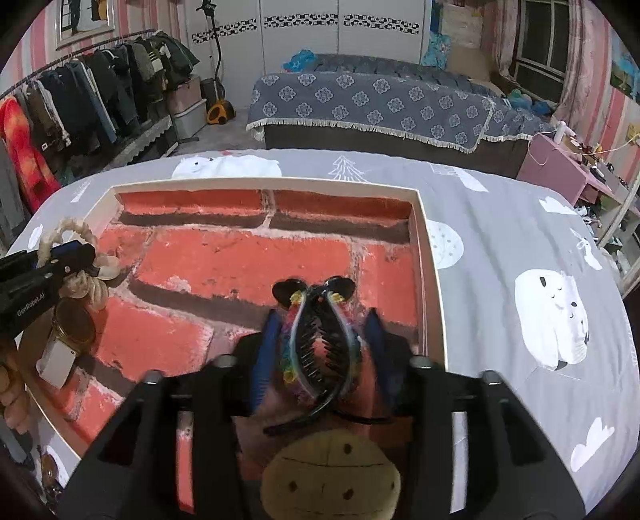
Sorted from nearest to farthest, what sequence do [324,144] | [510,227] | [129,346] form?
[129,346] → [510,227] → [324,144]

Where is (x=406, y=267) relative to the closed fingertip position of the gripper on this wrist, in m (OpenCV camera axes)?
(0.060, -0.027, 0.039)

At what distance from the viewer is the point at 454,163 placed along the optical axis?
4.001ft

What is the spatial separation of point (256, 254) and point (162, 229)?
0.11m

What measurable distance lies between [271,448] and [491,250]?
212mm

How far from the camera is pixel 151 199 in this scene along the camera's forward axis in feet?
0.71

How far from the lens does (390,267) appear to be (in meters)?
0.17

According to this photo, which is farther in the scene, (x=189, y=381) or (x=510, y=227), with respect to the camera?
(x=510, y=227)

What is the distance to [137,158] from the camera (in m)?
1.50

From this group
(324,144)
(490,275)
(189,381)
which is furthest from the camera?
(324,144)

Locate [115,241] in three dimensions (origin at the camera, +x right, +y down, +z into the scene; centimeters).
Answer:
(-21.7, -1.4, 19.6)

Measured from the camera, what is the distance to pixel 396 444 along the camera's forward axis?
0.09 meters

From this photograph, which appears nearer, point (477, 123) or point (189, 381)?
point (189, 381)

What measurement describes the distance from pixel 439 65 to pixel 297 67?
1840 mm

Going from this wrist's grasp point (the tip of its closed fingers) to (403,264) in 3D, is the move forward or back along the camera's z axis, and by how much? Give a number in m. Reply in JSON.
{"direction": "forward", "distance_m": 0.041}

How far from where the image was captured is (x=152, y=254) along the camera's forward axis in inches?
7.19

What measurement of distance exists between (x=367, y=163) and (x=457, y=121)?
1189 mm

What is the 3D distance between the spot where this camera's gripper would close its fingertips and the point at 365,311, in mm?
33

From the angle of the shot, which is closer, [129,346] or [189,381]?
[189,381]

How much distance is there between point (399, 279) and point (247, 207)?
0.14 metres

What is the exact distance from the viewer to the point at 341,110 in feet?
3.52

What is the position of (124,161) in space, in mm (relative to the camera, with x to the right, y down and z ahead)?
(-1488, -715, 1343)

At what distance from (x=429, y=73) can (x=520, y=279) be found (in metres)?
2.92

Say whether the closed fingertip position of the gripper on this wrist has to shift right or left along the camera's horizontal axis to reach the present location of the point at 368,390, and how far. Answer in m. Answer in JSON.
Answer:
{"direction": "right", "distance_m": 0.025}

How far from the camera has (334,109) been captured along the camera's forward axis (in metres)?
1.07

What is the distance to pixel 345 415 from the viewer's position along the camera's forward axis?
0.10m

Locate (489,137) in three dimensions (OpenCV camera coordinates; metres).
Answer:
(0.974, -0.675, 1.047)
